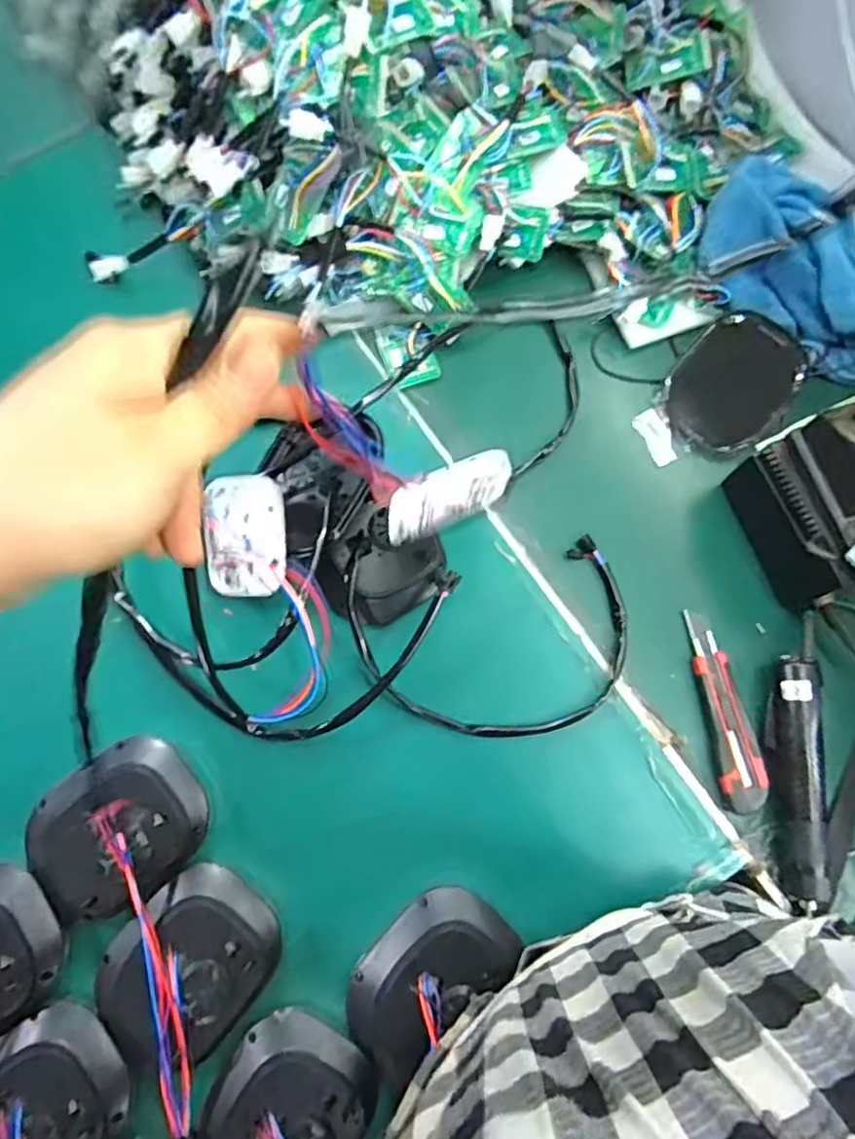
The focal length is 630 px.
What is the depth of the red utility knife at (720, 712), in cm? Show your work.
Edges: (700, 615), (750, 814)
Real size parallel to the image plane ≈ 18.7 cm
Size in pixels = sqrt((750 - 700)^2 + (814 - 615)^2) = 205 px
Depth = focal length * real size / size in pixels = 630 * 18.7 / 205 = 57.5 cm
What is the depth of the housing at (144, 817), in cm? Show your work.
Edges: (40, 887), (195, 774)
Real size parallel to the image plane ≈ 15.9 cm
Size in pixels = sqrt((195 - 40)^2 + (887 - 774)^2) = 192 px
Depth = focal length * real size / size in pixels = 630 * 15.9 / 192 = 52.2 cm
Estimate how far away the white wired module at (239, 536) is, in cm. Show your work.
Edges: (241, 475), (248, 599)
Real size parallel to the image plane ≈ 11.1 cm
Size in pixels = sqrt((248 - 241)^2 + (599 - 475)^2) = 124 px
Depth = focal length * real size / size in pixels = 630 * 11.1 / 124 = 56.4 cm
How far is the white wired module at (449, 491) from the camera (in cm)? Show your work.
Edges: (388, 521), (512, 471)
Real size parallel to the image plane ≈ 10.9 cm
Size in pixels = sqrt((512 - 388)^2 + (521 - 471)^2) = 134 px
Depth = focal length * real size / size in pixels = 630 * 10.9 / 134 = 51.2 cm
